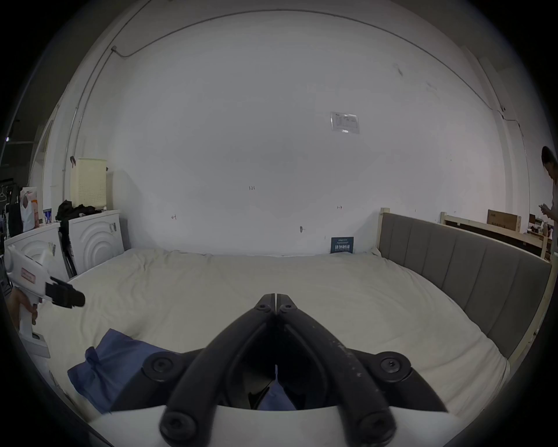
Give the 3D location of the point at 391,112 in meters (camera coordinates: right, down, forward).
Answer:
(0.957, -0.949, 0.976)

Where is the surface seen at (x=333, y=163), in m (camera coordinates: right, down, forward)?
(0.382, -0.424, 1.067)

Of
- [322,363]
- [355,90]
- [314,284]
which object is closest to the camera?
[322,363]

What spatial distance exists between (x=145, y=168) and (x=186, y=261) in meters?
0.92

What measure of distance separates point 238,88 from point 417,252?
1.59 metres

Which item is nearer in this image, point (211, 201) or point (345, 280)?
point (345, 280)

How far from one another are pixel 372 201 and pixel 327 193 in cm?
36.9

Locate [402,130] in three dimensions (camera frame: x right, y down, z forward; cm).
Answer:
(105.4, -79.5, 100.0)

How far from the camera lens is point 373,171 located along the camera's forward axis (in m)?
1.07

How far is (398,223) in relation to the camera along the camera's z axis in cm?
84.1

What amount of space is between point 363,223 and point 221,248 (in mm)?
1071

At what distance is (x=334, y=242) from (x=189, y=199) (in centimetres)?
111.4

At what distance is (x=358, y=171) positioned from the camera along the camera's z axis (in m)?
1.07

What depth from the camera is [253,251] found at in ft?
3.80

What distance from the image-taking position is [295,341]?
0.07 meters

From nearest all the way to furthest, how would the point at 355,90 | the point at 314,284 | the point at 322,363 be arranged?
1. the point at 322,363
2. the point at 314,284
3. the point at 355,90

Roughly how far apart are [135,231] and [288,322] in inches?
67.78

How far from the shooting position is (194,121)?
1001 mm

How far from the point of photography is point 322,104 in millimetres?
991

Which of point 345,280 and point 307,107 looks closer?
point 345,280

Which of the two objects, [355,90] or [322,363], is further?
[355,90]

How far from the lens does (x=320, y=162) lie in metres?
1.07

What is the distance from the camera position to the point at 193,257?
39.55 inches
